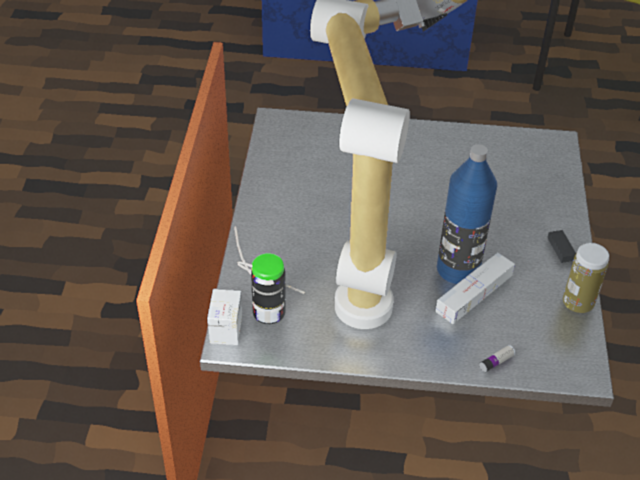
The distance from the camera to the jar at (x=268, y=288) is one hundred eighty centimetres.
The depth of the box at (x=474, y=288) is one hundred ninety-one centimetres.
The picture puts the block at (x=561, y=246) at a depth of two hundred two centimetres.
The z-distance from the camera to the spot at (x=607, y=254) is one hundred eighty-four centimetres.
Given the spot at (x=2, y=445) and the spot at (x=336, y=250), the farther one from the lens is the spot at (x=2, y=445).
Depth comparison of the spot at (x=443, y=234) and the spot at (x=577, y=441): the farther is the spot at (x=577, y=441).
